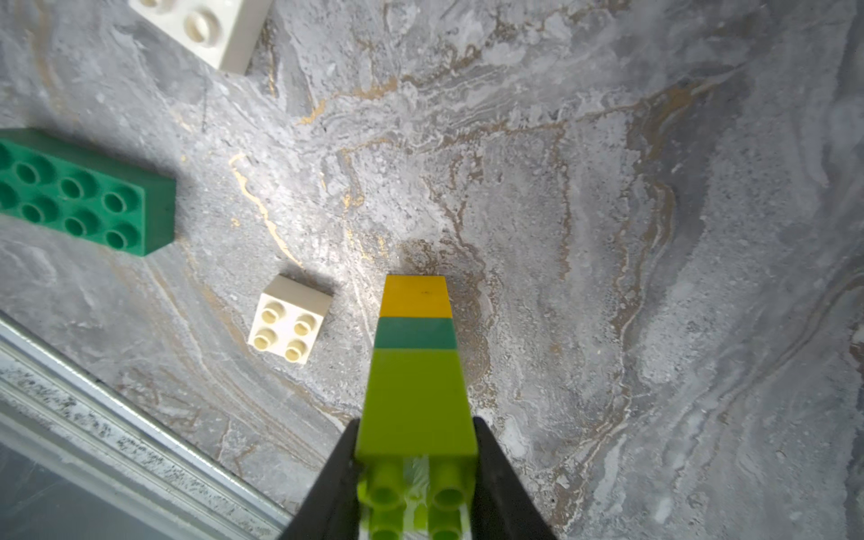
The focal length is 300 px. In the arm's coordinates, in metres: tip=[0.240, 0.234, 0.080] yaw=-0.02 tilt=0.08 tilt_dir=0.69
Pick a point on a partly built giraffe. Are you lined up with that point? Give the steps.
Partly built giraffe: pixel (417, 356)
Where the gripper would land: (420, 436)
Error right in the picture: about 0.000 m
Error up in the picture: about 0.017 m
Picture right, in the arm's axes = (cos(yaw), sin(yaw)) = (cos(-0.02), sin(-0.02)) = (1.000, -0.020)
Picture up, in the arm's axes = (-sin(yaw), cos(yaw)) = (0.020, 1.000)
Move = error right * picture right + error up * picture up = 0.000 * (1.000, -0.020) + 0.017 * (0.020, 1.000) = (0.000, 0.017) m
Goal = tip + move = (0.240, 0.234) + (0.000, 0.017) = (0.240, 0.251) m
Length of the move = sqrt(0.000^2 + 0.017^2) = 0.017 m
Lined up (within 0.02 m)? 0.017 < 0.02, so yes
